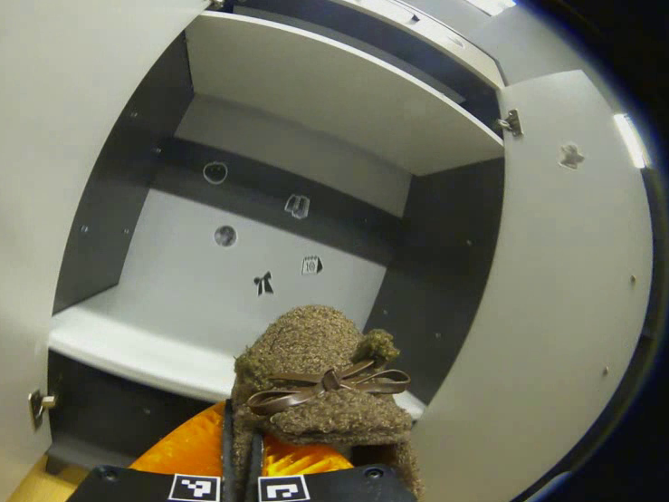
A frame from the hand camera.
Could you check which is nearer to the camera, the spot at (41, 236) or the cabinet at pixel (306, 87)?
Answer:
spot at (41, 236)
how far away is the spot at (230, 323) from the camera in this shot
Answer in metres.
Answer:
0.51
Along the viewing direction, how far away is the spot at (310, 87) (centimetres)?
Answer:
40
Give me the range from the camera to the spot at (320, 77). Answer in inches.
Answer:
14
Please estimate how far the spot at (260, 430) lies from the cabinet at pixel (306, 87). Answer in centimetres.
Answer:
49
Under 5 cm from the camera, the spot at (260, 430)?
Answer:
Nope.
